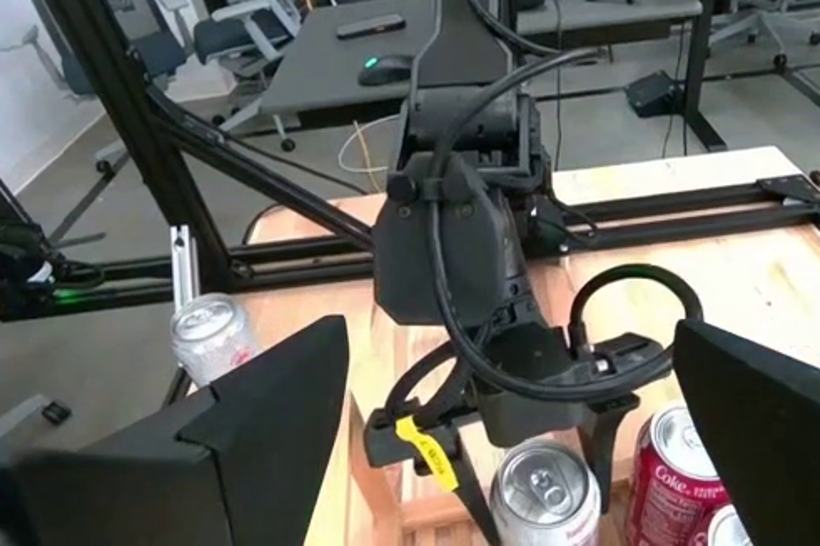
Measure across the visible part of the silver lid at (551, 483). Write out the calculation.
Physical size: about 5.2 cm
Edge pixels: (500, 483), (588, 483)
Size in pixels = 588 - 500 = 88 px
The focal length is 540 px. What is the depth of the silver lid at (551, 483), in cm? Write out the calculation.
Depth = focal length * physical size / size in pixels = 540 * 5.2 / 88 = 31.9 cm
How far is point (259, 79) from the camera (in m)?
3.033
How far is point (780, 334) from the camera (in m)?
0.530
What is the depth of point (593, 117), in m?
2.752
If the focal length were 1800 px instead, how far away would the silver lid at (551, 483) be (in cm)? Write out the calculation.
Depth = focal length * physical size / size in pixels = 1800 * 5.2 / 88 = 106.4 cm
